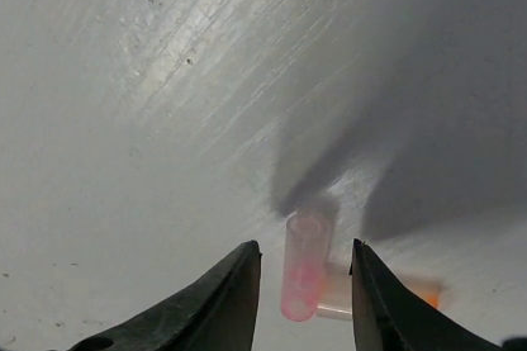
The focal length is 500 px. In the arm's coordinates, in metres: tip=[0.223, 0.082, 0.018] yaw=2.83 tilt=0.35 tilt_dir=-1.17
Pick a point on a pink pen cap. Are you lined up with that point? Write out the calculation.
Pink pen cap: at (304, 251)
Spot straight below the gripper: (313, 234)
Gap right in the image ≈ -0.002 m
Gap up in the image ≈ -0.006 m
Image right, in the arm's axes = (cos(yaw), sin(yaw)) = (cos(2.83), sin(2.83)) = (-0.952, 0.307)
Image up, in the arm's axes = (-sin(yaw), cos(yaw)) = (-0.307, -0.952)
Move = gap right × image right + gap up × image up = -0.002 × (-0.952, 0.307) + (-0.006) × (-0.307, -0.952) = (0.004, 0.005) m
New position = tip + move = (0.223, 0.082) + (0.004, 0.005) = (0.227, 0.087) m
Distance to move = √(0.004² + 0.005²) = 0.006 m
Lined up (within 0.02 m)? 0.006 < 0.02, so yes
